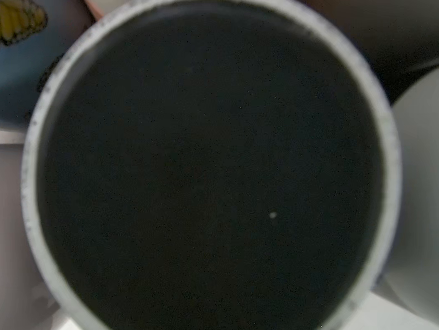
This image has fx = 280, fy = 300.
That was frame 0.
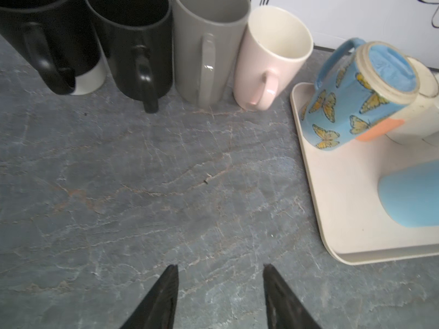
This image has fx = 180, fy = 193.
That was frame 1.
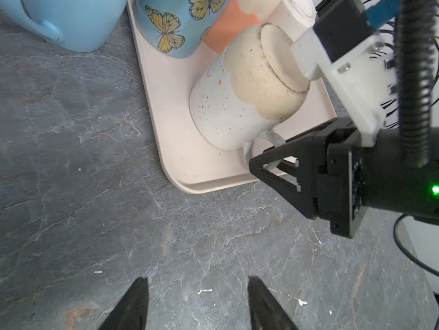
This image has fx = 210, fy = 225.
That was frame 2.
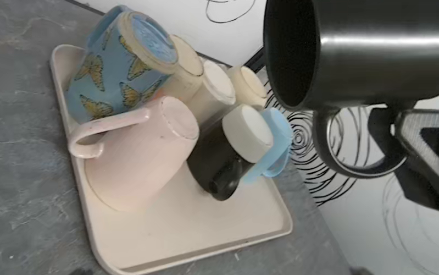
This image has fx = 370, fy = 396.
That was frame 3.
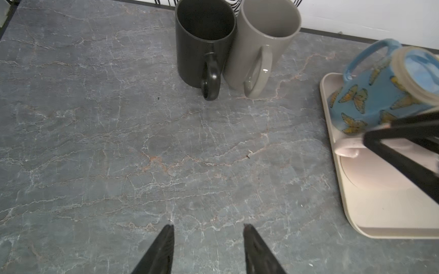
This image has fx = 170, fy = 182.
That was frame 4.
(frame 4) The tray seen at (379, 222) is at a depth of twenty-eight centimetres.
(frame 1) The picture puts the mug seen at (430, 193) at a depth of twenty-three centimetres.
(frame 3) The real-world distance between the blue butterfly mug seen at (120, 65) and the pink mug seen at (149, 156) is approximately nine centimetres.
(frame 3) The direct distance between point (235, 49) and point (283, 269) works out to forty-nine centimetres.
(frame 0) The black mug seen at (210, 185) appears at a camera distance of six centimetres.
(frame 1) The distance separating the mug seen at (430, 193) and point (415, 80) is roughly thirteen centimetres.
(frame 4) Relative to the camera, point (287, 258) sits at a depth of twenty-four centimetres.
